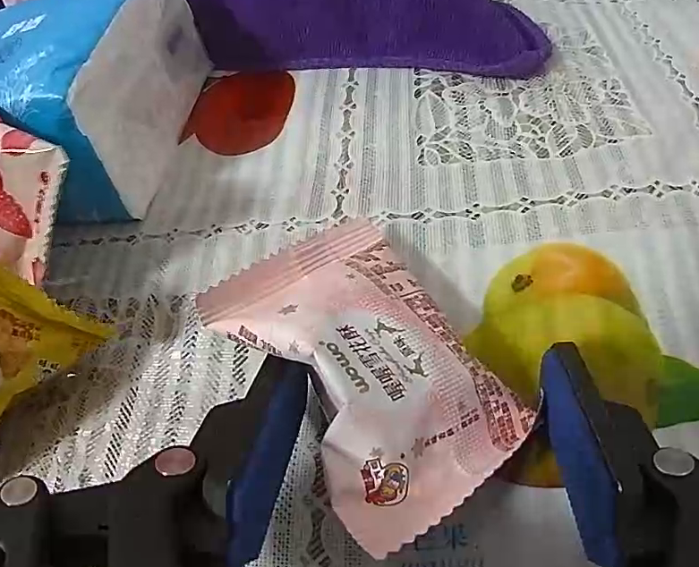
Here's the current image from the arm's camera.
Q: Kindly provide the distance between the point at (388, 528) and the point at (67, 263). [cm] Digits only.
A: 13.8
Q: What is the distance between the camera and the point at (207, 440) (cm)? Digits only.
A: 8.8
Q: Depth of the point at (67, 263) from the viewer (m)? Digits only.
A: 0.174
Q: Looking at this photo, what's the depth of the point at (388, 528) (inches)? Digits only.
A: 3.9
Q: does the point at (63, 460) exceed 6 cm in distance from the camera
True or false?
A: true
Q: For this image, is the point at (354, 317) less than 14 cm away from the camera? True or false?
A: true
